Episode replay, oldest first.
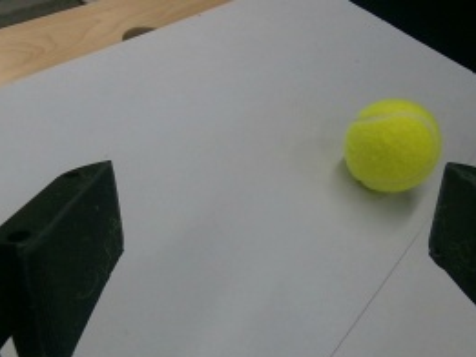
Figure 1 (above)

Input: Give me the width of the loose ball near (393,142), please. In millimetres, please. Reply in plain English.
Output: 64 millimetres wide.
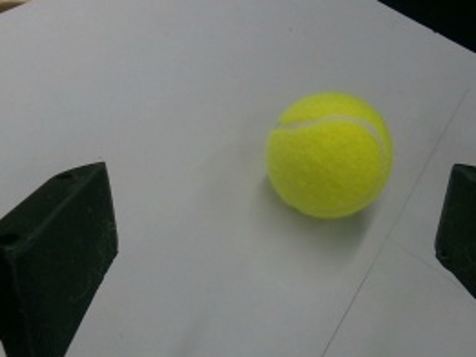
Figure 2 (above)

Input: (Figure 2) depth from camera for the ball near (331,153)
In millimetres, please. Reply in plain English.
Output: Depth: 185 millimetres.
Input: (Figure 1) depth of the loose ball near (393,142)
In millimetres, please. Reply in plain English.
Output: 260 millimetres from the camera.
